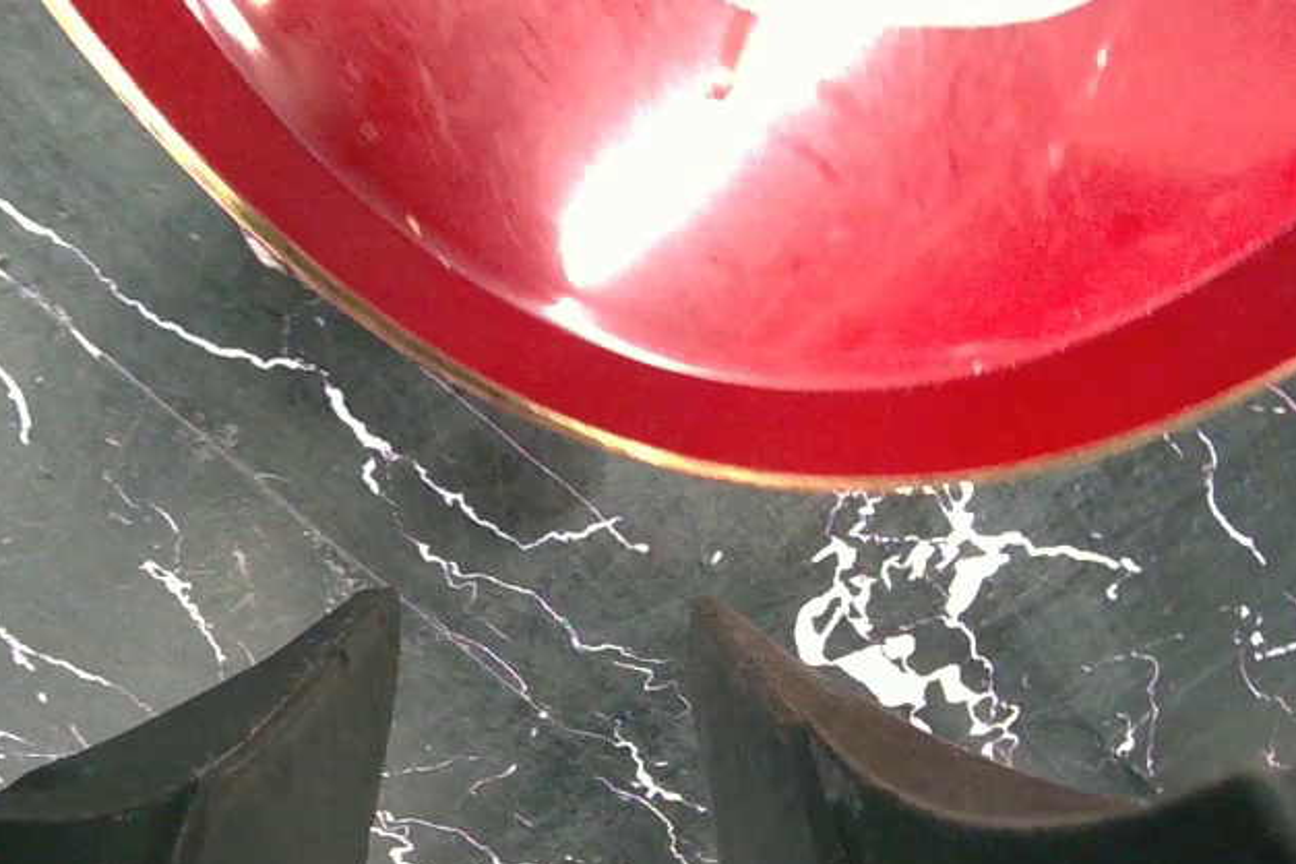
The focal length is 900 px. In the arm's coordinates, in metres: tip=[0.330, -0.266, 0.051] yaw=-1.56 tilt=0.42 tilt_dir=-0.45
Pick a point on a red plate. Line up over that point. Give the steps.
Red plate: pixel (834, 242)
Where the gripper would land: (505, 509)
Error right in the image ≈ 0.060 m
Error up in the image ≈ 0.052 m
Image right, in the arm's axes = (cos(yaw), sin(yaw)) = (cos(-1.56), sin(-1.56)) = (0.011, -1.000)
Image up, in the arm's axes = (-sin(yaw), cos(yaw)) = (1.000, 0.011)
Move = error right * image right + error up * image up = 0.060 * (0.011, -1.000) + 0.052 * (1.000, 0.011) = (0.053, -0.059) m
New position = tip + move = (0.330, -0.266) + (0.053, -0.059) = (0.383, -0.325) m
Length of the move = sqrt(0.053^2 + (-0.059)^2) = 0.079 m
Already lined up (within 0.02 m)? 0.079 >= 0.02, so no
